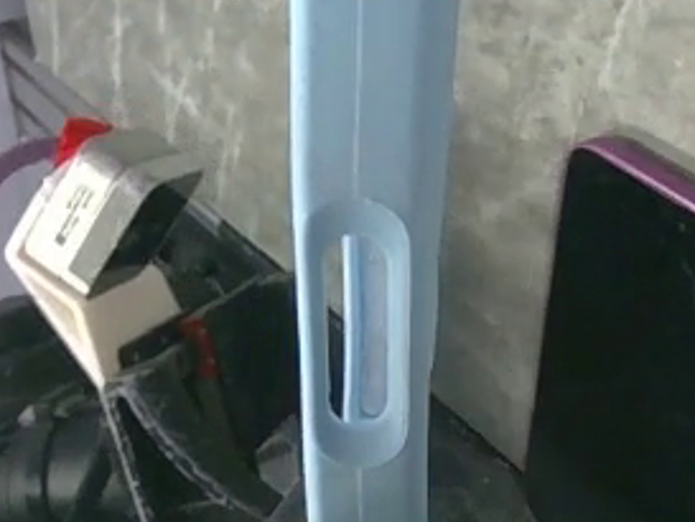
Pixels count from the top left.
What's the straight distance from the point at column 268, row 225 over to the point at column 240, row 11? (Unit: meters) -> 0.094m
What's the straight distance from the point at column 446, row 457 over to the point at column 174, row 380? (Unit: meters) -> 0.154m
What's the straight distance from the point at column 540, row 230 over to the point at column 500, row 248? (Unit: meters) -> 0.025m
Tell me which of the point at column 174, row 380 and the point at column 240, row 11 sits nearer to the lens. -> the point at column 174, row 380
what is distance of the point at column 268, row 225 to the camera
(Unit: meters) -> 0.497m
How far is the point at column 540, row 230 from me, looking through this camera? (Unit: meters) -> 0.334m
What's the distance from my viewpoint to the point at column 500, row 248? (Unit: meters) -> 0.356m
